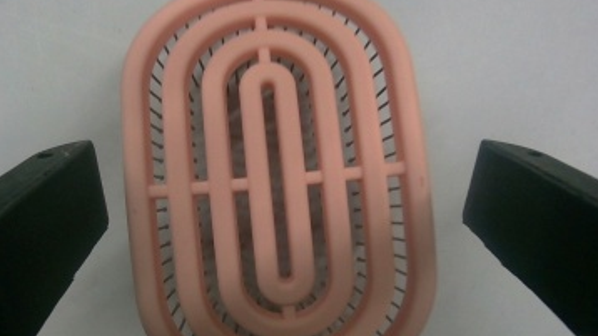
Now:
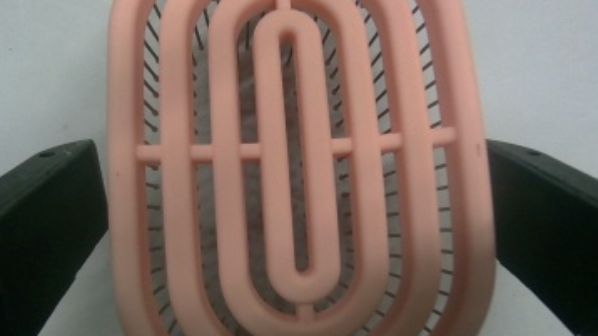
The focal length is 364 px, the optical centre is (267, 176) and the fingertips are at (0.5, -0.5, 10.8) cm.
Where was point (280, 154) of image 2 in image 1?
[264, 186]
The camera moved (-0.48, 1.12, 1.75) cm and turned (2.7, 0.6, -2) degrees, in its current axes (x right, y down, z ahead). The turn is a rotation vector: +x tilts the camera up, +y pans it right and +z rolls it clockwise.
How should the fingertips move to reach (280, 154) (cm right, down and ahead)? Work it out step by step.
In image 1: (264, 186)
Lens distortion: small
Without the rotation = (264, 186) rotated by (-2.7, -0.6, 2) degrees = (260, 203)
Shift in y = 203 - 154 = 49 px
Pixels from centre = 203 - 176 = 27 px
Depth = (focal length × move down - pixels from centre × move ahead) / shift = (364 × 1.12 - 27 × 1.75) / 49 = (407.68 - 47.25) / 49 = 360.43 / 49 = 7.4 cm
Right of the camera = (x - centre x) × depth / focal length = (280 - 267) × 7.4 / 364 = 0.3 cm
Down from the camera = (y - centre y) × depth / focal length = (154 - 176) × 7.4 / 364 = -0.4 cm
From the fingertips = (right, down, depth) - fingertips = (0.3, -0.4, 7.4) - (0.5, -0.5, 10.8) = (-0.2, 0.1, -3.4) cm
Would the fingertips close on that exact spot? maybe
